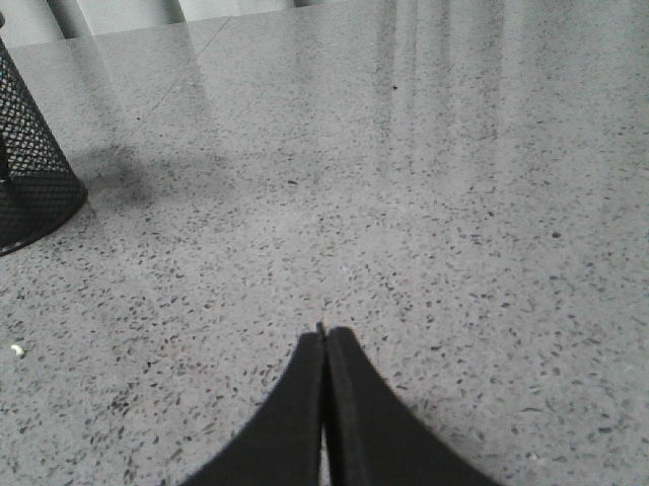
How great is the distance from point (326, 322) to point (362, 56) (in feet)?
0.92

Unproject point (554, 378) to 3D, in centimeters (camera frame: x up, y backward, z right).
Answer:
(-4.3, -14.8, 6.7)

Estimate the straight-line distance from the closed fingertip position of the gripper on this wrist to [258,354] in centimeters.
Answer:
6.2

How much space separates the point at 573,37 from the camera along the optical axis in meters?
0.36

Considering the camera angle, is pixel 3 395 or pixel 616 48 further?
pixel 616 48

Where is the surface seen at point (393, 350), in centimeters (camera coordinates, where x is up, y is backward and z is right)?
(-3.9, -16.5, 2.2)

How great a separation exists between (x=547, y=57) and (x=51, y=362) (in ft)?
1.10

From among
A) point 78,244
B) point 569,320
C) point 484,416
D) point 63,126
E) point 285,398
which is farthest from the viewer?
point 63,126

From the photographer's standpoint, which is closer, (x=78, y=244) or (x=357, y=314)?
(x=357, y=314)

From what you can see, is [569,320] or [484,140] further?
[484,140]

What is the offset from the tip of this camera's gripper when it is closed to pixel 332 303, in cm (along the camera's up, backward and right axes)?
(0.5, -6.9, 0.1)

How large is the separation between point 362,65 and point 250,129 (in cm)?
11.3

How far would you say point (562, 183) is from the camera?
223 millimetres

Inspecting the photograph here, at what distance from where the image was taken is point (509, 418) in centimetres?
14.0

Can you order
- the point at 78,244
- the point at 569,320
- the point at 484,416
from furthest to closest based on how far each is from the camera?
the point at 78,244, the point at 569,320, the point at 484,416

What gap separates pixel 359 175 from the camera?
25.6 centimetres

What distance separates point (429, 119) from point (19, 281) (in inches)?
8.96

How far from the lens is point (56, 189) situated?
266 mm

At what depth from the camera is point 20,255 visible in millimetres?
246

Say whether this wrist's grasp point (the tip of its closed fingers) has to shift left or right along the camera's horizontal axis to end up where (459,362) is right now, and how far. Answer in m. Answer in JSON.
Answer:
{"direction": "right", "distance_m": 0.041}

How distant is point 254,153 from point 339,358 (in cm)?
21.5

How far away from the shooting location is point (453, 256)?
0.644 ft

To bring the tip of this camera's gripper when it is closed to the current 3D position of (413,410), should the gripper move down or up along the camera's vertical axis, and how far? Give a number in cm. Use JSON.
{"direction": "down", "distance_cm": 2.1}

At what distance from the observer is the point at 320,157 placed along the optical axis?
0.28 metres

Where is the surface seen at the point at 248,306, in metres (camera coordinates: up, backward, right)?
(-0.029, -0.193, -0.031)

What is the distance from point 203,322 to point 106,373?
0.120ft

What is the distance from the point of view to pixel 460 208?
221 mm
